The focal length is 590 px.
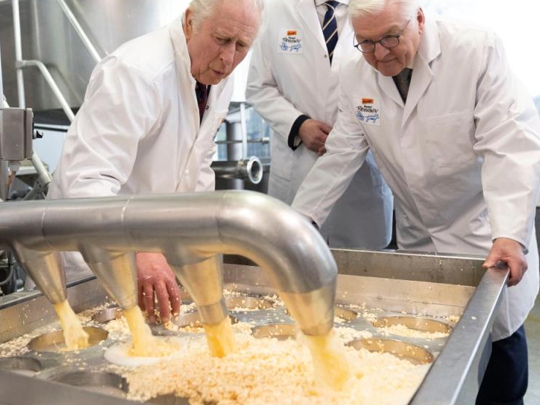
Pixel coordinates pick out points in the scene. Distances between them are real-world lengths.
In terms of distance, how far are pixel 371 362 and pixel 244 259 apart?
1.94ft

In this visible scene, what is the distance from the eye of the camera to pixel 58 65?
2.78 meters

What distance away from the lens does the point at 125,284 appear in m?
0.80

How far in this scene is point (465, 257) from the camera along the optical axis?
134 cm

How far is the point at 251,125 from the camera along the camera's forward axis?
17.3ft

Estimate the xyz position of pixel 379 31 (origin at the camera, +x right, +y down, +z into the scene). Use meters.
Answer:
(0.29, -0.45, 1.57)

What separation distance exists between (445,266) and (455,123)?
0.50 metres

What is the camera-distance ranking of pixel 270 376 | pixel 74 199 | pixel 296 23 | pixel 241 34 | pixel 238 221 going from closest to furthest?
pixel 238 221 < pixel 74 199 < pixel 270 376 < pixel 241 34 < pixel 296 23

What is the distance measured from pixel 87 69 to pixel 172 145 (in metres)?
1.47

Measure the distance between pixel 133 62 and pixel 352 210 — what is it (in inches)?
49.1

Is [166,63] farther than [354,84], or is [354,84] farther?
[354,84]

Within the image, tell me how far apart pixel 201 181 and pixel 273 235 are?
113 cm

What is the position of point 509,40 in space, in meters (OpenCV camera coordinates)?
(1.75, -1.18, 4.33)

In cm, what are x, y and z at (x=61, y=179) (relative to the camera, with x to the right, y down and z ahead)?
(-46, -5, 132)

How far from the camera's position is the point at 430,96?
1.69 metres

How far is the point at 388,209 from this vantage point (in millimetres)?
2421

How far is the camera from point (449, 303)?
1.28 metres

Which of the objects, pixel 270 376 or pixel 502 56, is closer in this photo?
pixel 270 376

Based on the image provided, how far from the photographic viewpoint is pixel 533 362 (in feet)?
9.12

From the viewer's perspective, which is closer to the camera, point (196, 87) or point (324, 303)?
point (324, 303)

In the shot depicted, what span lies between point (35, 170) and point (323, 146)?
1302mm

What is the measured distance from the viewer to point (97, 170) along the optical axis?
4.11 feet

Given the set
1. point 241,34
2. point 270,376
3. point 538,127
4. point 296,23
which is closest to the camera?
point 270,376
